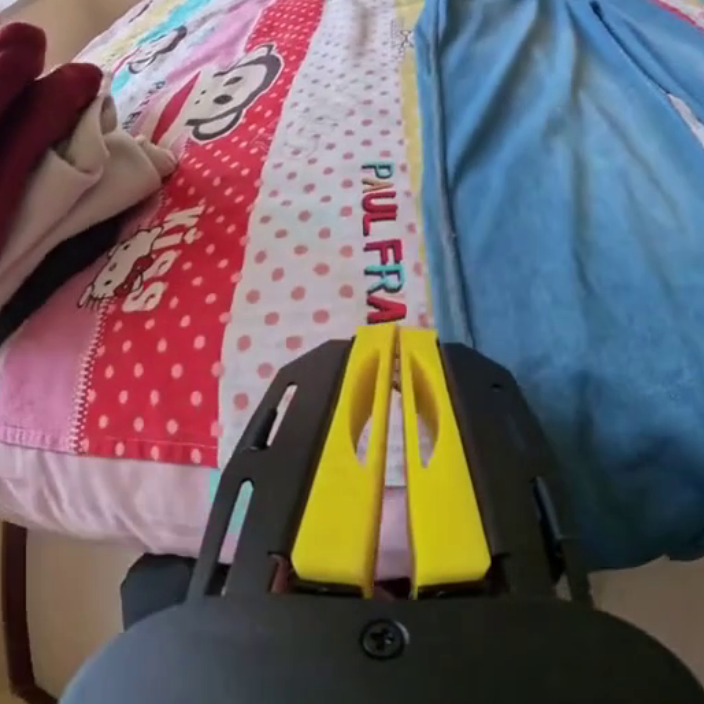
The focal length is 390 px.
Can you tell how far the spot at (174, 386) is from the camera?
[a] 26.1 cm
[b] 12.8 cm
a
distance from camera to the spot at (633, 106)?
[a] 59.5 cm
[b] 15.2 cm
[c] 117.7 cm
[d] 30.1 cm
d
What's the distance to the spot at (377, 73) from the camera position?
[a] 65.2 cm
[b] 39.9 cm
b
What distance separates the spot at (593, 404) from the camera?
[a] 10.9 cm
[b] 20.6 cm
b
